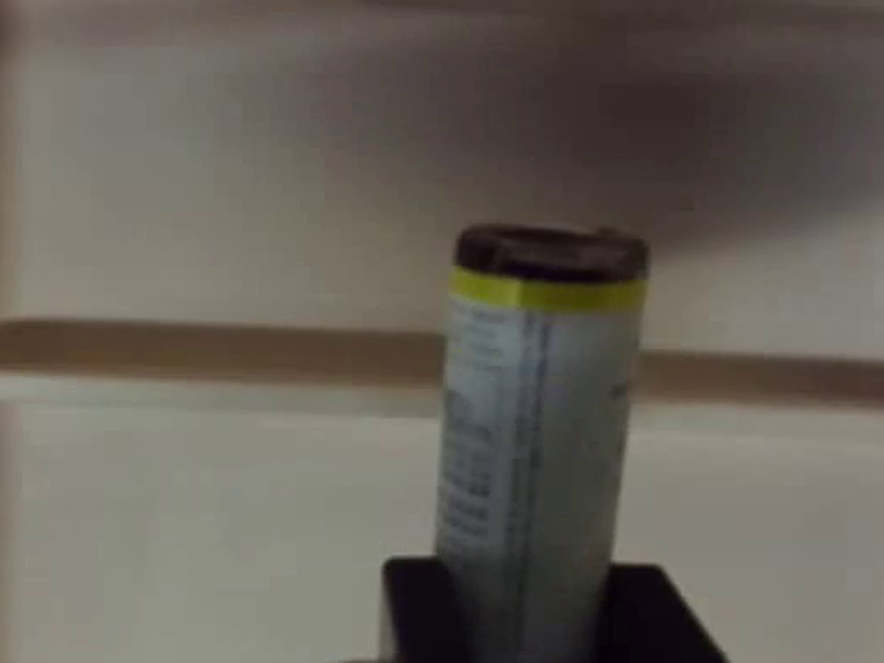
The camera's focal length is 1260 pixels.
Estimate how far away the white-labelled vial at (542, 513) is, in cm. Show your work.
True size ~ 2.4 cm
Edges: (436, 500), (616, 523)
Apparent size = sqrt((616 - 436)**2 + (523 - 500)**2) = 181 px
Distance from the camera = focal length * true size / apparent size = 1260 * 2.4 / 181 = 16.7 cm
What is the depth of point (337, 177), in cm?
27.6
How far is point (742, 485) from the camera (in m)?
0.304
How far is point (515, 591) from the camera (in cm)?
16.4
